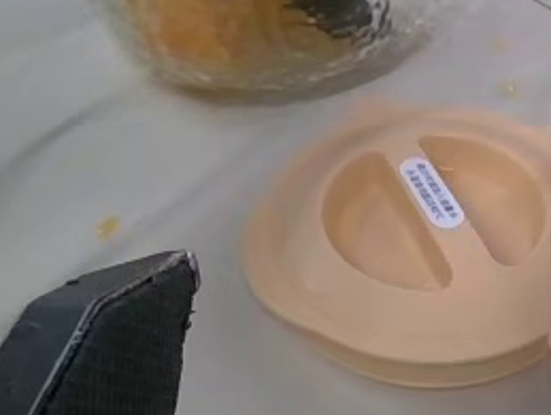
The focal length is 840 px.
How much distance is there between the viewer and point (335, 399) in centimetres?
27.0

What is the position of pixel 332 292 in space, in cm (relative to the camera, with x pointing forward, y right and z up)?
(27.3, 1.9, -2.8)

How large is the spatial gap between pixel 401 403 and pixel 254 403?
4.7 centimetres

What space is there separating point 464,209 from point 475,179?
0.061ft

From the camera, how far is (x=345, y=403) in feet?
0.878

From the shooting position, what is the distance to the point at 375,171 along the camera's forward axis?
31.4cm

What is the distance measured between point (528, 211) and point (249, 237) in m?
0.101

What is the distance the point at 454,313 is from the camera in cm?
25.9

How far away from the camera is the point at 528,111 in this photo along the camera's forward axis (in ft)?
1.199

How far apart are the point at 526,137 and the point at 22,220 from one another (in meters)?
0.202

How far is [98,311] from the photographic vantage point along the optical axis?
7.8 centimetres

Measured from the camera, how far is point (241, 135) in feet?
1.225

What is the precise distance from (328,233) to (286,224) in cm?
1.6

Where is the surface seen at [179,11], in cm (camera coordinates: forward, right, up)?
(34.5, -3.7, 7.8)

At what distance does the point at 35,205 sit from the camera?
35.4cm

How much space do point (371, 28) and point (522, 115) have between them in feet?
0.254

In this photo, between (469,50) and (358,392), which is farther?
(469,50)

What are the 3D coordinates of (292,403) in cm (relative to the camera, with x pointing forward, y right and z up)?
(27.0, 0.6, -6.3)

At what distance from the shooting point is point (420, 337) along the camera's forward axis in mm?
257
